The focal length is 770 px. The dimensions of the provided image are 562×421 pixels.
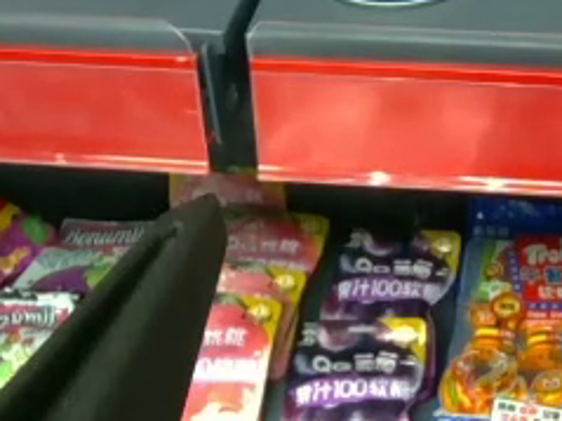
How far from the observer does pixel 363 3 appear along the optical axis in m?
0.263

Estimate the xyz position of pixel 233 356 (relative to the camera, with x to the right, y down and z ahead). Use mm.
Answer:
(-35, 116, 630)

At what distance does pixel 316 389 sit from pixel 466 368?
12.0cm

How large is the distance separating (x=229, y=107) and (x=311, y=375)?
0.386 m

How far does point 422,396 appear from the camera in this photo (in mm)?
592

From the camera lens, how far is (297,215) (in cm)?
74.3

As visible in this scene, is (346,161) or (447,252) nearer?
(346,161)

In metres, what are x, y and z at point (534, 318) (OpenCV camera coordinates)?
(0.199, 0.086, 0.588)

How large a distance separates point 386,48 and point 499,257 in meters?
0.420

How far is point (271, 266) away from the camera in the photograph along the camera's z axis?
0.703 m

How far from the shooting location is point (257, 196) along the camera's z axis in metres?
0.766

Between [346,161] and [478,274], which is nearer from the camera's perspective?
[346,161]

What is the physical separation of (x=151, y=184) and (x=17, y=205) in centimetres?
12.7

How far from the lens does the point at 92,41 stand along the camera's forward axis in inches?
10.96

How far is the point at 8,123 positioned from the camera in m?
0.296

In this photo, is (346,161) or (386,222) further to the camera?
(386,222)

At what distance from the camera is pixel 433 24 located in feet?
0.814

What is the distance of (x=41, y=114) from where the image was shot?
0.290 m

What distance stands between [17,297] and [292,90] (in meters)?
0.537

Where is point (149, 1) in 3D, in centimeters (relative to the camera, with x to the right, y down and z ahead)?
(-4.2, -7.0, 28.5)

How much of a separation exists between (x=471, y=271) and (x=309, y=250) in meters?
0.155
